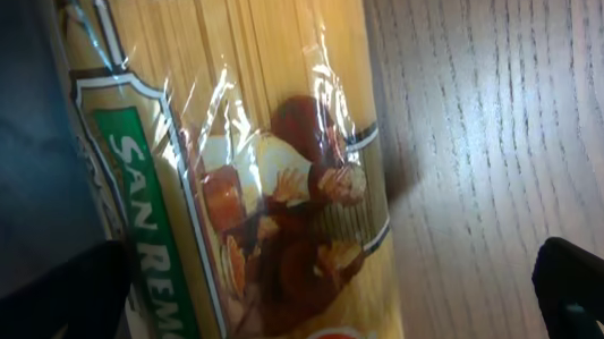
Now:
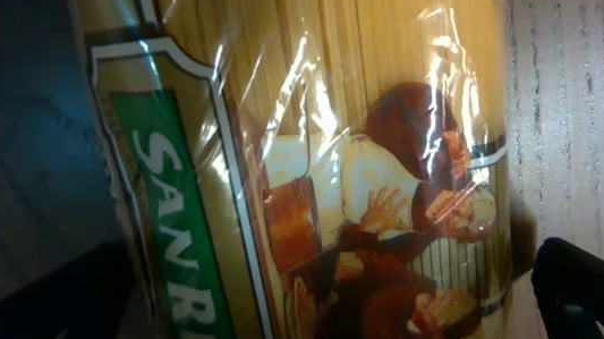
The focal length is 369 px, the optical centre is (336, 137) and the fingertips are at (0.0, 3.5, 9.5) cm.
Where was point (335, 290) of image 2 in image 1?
[258, 245]
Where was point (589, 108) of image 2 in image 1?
[444, 108]
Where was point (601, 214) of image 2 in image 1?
[460, 184]
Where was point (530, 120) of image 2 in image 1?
[404, 120]
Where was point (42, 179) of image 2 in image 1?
[2, 190]
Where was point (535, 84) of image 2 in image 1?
[404, 92]
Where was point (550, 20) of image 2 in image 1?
[410, 46]
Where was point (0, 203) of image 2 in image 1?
out of view
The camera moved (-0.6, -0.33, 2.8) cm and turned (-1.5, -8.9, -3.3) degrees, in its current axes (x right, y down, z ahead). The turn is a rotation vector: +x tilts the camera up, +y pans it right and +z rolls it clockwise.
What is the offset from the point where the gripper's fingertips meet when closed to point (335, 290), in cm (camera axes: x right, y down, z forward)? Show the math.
Same point in image 1: (258, 245)
Lens distortion: small
Without the rotation = (258, 245) rotated by (1.5, 8.9, 3.3) degrees = (311, 229)
Disparity in y = 229 - 290 = -61 px
Pixels from centre = 229 - 137 = 92 px
Depth = (focal length · move down - pixels from centre · move ahead) / disparity = (369 · (-0.33) - 92 · 2.8) / (-61) = (-121.77 - 257.6) / (-61) = -379.37 / (-61) = 6.2 cm
Right of the camera = (x - centre x) · depth / focal length = (335 - 336) · 6.2 / 369 = 0.0 cm
Down from the camera = (y - centre y) · depth / focal length = (290 - 137) · 6.2 / 369 = 2.6 cm
Offset = (right, down, depth) - fingertips = (0.0, 2.6, 6.2) - (0.0, 3.5, 9.5) = (0.0, -0.9, -3.3) cm
Between the fingers? no
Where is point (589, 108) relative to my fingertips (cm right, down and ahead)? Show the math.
Same point in image 1: (444, 108)
Lens distortion: small
Without the rotation = (444, 108) rotated by (1.5, 8.9, 3.3) degrees = (512, 105)
Disparity in x = 512 - 589 = -77 px
Pixels from centre = 512 - 336 = 176 px
Depth = (focal length · move right - pixels from centre · move ahead) / disparity = (369 · (-0.6) - 176 · 2.8) / (-77) = (-221.4 - 492.8) / (-77) = -714.2 / (-77) = 9.3 cm
Right of the camera = (x - centre x) · depth / focal length = (589 - 336) · 9.3 / 369 = 6.4 cm
Down from the camera = (y - centre y) · depth / focal length = (108 - 137) · 9.3 / 369 = -0.7 cm
Offset = (right, down, depth) - fingertips = (6.4, -0.7, 9.3) - (0.0, 3.5, 9.5) = (6.4, -4.2, -0.2) cm
Between the fingers? no
